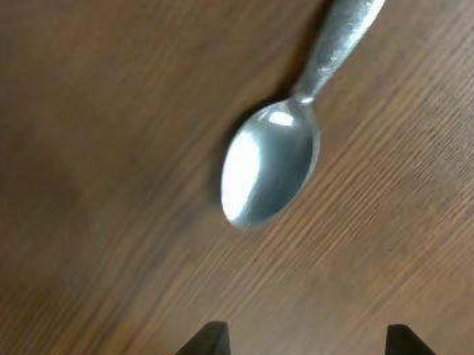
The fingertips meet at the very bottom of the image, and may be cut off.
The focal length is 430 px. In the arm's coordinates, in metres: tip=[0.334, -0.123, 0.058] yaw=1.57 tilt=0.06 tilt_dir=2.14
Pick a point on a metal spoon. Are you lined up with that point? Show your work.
Metal spoon: at (271, 155)
Going straight down, the gripper lands at: (294, 207)
Error right in the picture ≈ -0.007 m
Error up in the picture ≈ 0.021 m
Picture right, in the arm's axes = (cos(yaw), sin(yaw)) = (cos(1.57), sin(1.57)) = (0.001, 1.000)
Picture up, in the arm's axes = (-sin(yaw), cos(yaw)) = (-1.000, 0.001)
Move = error right · picture right + error up · picture up = -0.007 · (0.001, 1.000) + 0.021 · (-1.000, 0.001) = (-0.021, -0.007) m
Goal = tip + move = (0.334, -0.123) + (-0.021, -0.007) = (0.313, -0.130) m
Distance to move = √((-0.021)² + (-0.007)²) = 0.022 m
Lined up (within 0.02 m)? 0.022 ≥ 0.02, so no
